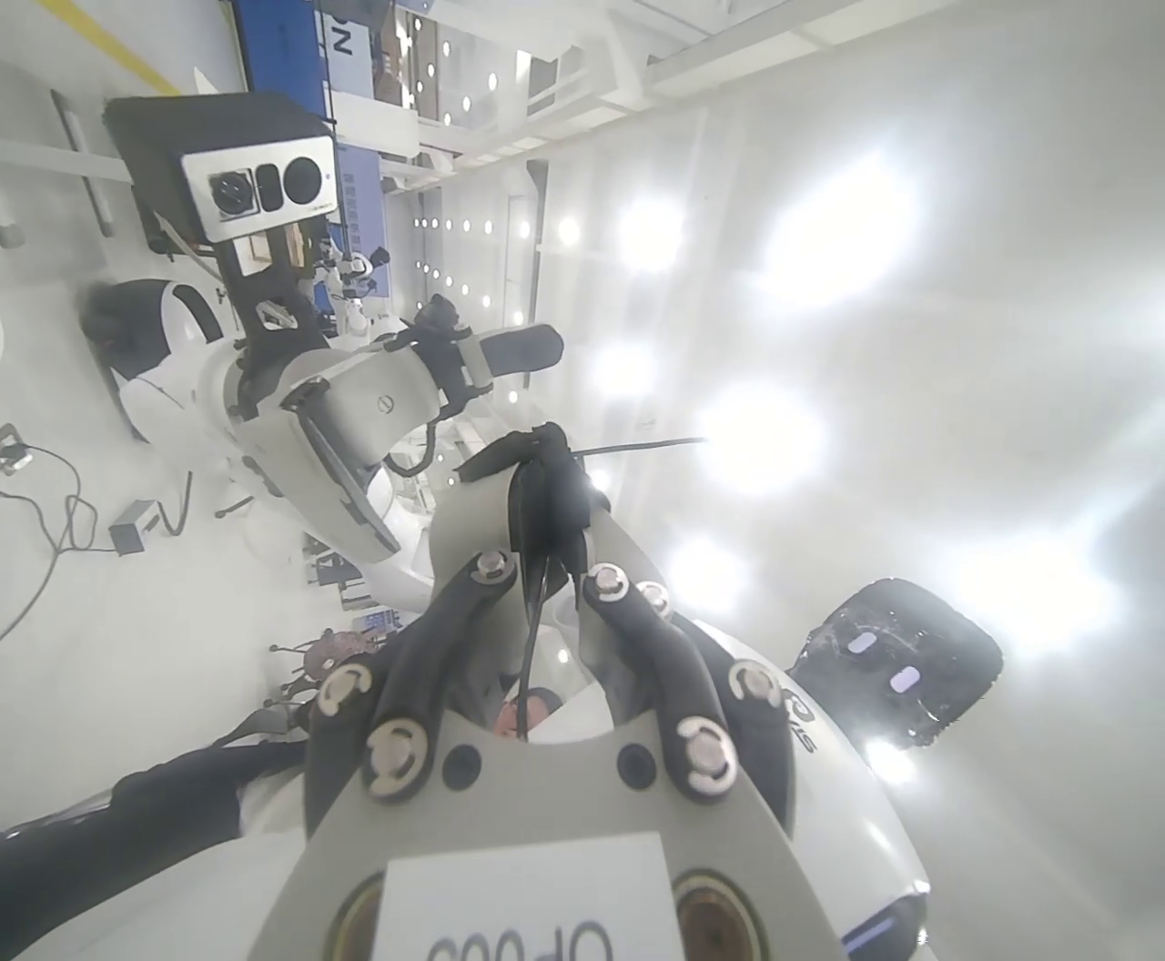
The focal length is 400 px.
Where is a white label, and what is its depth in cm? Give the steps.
Pixel: (596, 899)
Opposite edges: (383, 897), (672, 897)
Apparent span = 672 − 383 = 289 px
Actual span ≈ 3.5 cm
Depth = focal length × actual span / apparent span = 400 × 3.5 / 289 = 4.8 cm
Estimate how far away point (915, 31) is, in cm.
287.7
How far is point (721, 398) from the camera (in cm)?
405.6
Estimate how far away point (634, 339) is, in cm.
472.2
